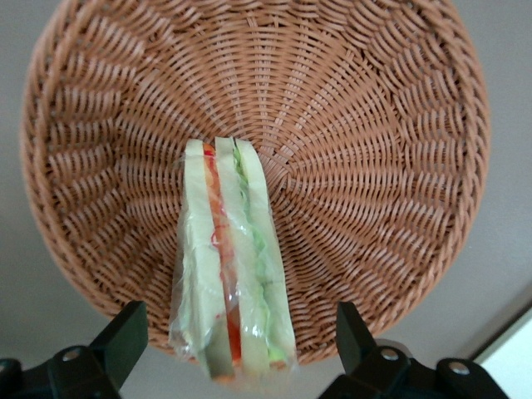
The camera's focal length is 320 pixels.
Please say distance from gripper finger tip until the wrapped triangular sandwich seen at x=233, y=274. roughly 17 mm
